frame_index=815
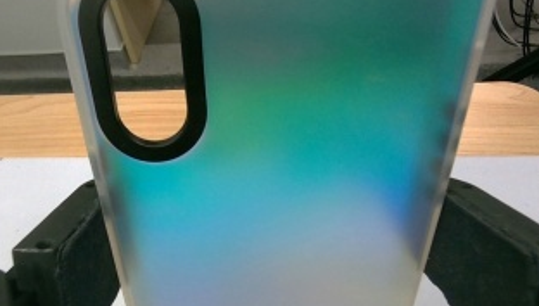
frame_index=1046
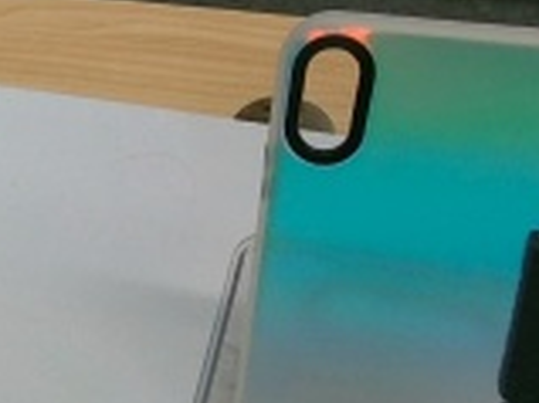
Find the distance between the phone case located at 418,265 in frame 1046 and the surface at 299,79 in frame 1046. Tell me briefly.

Roughly 2.4 inches.

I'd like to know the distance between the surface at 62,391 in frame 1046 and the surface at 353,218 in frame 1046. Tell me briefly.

Around 5.1 inches, point to point.

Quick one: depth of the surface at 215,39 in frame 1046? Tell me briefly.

Close to 15.9 inches.

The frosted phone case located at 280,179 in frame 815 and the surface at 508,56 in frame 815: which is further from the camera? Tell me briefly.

My answer is the surface at 508,56 in frame 815.

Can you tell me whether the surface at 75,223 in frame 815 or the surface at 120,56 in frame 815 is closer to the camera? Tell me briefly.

The surface at 75,223 in frame 815 is nearer.

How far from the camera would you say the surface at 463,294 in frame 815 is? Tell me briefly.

About 3.2 inches.

